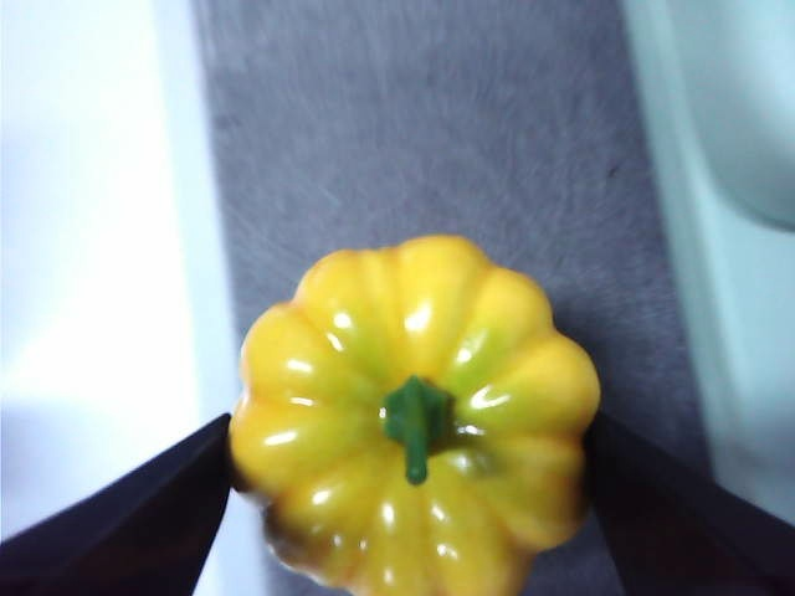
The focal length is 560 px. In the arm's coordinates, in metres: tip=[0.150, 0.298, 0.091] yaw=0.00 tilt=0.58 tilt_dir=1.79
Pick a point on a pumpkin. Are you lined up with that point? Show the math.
Pumpkin: at (416, 360)
Spot straight below the gripper: (411, 430)
Gap right in the image ≈ 0.003 m
Gap up in the image ≈ 0.014 m
Image right, in the arm's axes = (cos(yaw), sin(yaw)) = (cos(0.00), sin(0.00)) = (1.000, 0.000)
Image up, in the arm's axes = (-sin(yaw), cos(yaw)) = (0.000, 1.000)
Move = gap right × image right + gap up × image up = 0.003 × (1.000, 0.000) + 0.014 × (0.000, 1.000) = (0.003, 0.014) m
Target = tip + move = (0.150, 0.298) + (0.003, 0.014) = (0.153, 0.312) m
Distance to move = √(0.003² + 0.014²) = 0.014 m
Lined up (within 0.02 m)? 0.014 < 0.02, so yes
